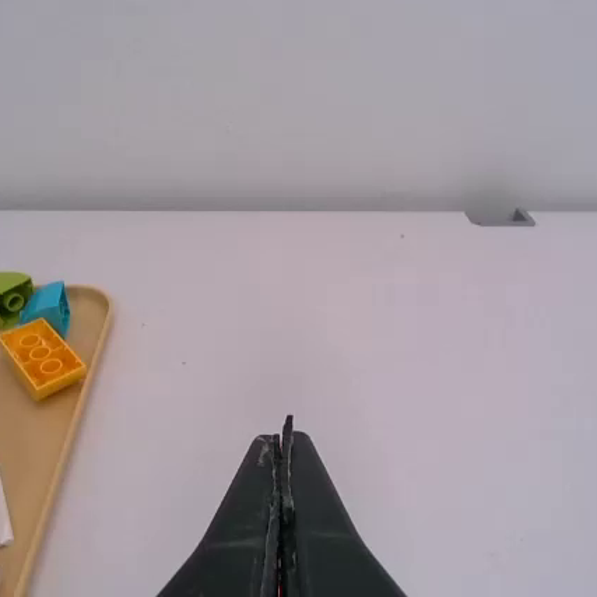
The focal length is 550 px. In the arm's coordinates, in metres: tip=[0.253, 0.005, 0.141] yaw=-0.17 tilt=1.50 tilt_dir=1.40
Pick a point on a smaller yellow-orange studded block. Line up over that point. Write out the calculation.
Smaller yellow-orange studded block: at (44, 355)
Where the gripper would land: below the image
Gap right in the image ≈ -0.147 m
Gap up in the image ≈ 0.209 m
Image right, in the arm's axes = (cos(yaw), sin(yaw)) = (cos(-0.17), sin(-0.17)) = (0.986, -0.169)
Image up, in the arm's axes = (-sin(yaw), cos(yaw)) = (0.169, 0.986)
Move = gap right × image right + gap up × image up = -0.147 × (0.986, -0.169) + 0.209 × (0.169, 0.986) = (-0.110, 0.231) m
Goal = tip + move = (0.253, 0.005) + (-0.110, 0.231) = (0.143, 0.236) m
Length of the move = √((-0.110)² + 0.231²) = 0.256 m
Lined up to begin with (within 0.02 m)? 0.256 ≥ 0.02, so no
